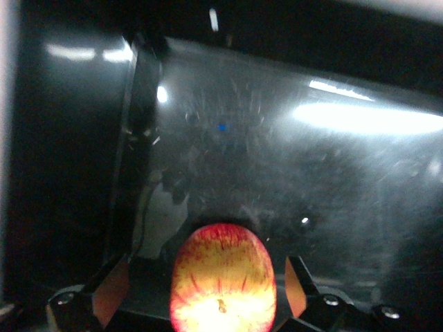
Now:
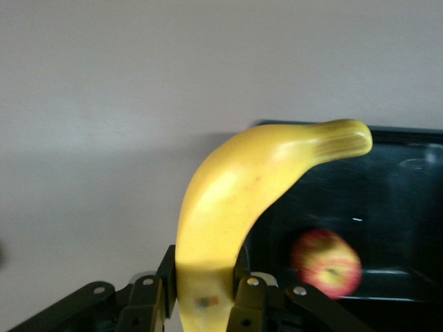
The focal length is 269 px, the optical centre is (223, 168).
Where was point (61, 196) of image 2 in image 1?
out of view
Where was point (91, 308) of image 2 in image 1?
on the gripper
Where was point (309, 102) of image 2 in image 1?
out of view
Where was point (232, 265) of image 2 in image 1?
moved
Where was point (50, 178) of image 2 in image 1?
out of view
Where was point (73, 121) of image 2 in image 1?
out of view
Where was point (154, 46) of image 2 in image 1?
out of view
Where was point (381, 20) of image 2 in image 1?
out of view
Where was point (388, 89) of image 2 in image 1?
out of view
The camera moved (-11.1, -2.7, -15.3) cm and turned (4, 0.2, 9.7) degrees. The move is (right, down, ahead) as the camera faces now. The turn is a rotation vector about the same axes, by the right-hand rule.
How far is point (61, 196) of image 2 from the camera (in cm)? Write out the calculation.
In image 1: out of view, so can't triangulate
Depth by eye ≈ 34.6 cm
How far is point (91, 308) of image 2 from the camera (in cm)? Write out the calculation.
In image 1: it moves with the camera, so can't triangulate
Depth by eye ≈ 10.0 cm
